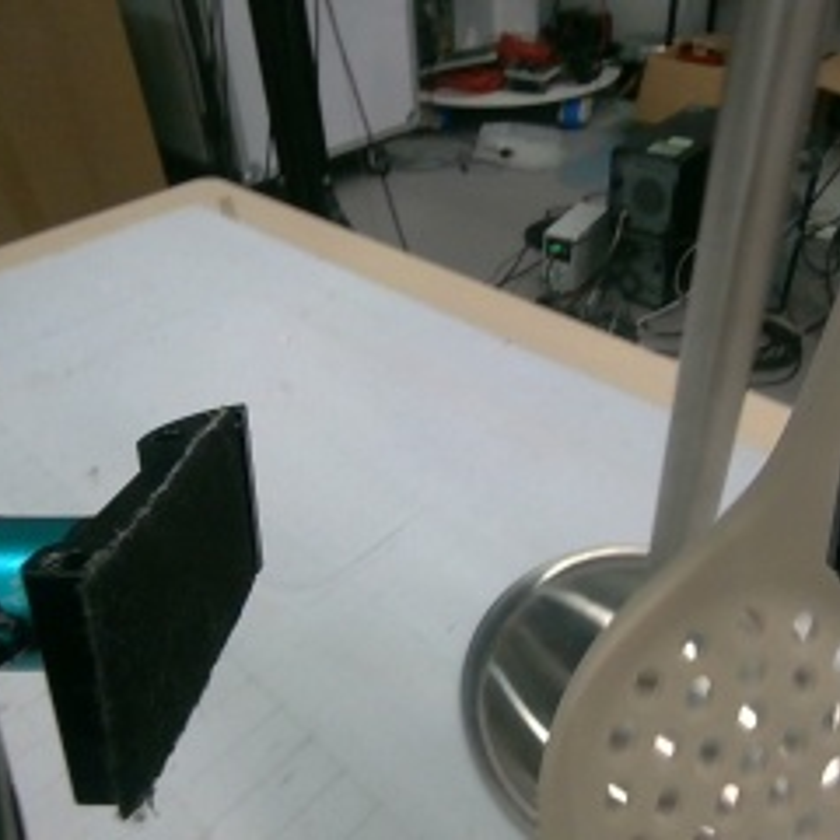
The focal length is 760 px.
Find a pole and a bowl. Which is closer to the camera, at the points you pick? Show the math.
Pole: at (729, 295), depth: about 17.8 cm
Bowl: at (530, 659), depth: about 30.4 cm
Compare the depths: 17.8 < 30.4
Answer: pole
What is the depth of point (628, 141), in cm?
163.5
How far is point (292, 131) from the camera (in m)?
1.44
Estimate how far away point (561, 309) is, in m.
1.71
